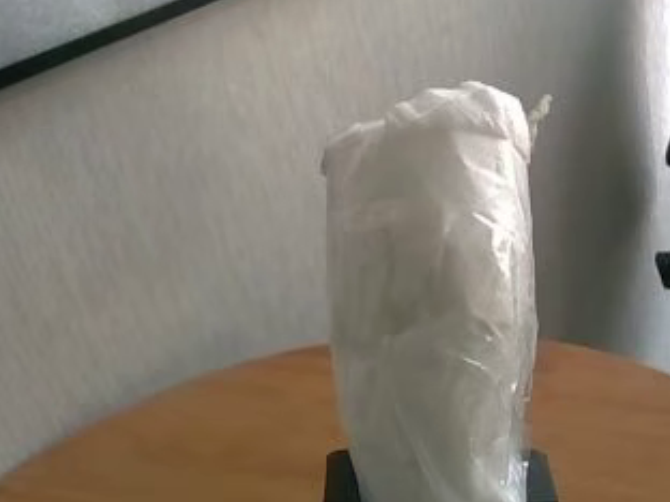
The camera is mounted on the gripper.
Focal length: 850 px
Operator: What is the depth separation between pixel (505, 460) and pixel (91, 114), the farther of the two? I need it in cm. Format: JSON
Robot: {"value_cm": 43.9}
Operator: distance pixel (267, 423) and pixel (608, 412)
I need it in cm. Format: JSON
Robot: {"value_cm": 21.6}
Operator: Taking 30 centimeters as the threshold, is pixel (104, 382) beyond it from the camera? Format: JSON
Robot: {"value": true}
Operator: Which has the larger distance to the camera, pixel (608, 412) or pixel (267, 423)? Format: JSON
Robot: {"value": "pixel (267, 423)"}
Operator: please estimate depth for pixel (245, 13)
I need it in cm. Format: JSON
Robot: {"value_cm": 67.5}
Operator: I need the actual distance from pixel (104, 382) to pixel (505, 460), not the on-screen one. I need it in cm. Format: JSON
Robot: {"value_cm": 52.2}
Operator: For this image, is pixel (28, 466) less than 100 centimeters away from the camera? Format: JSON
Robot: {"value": true}
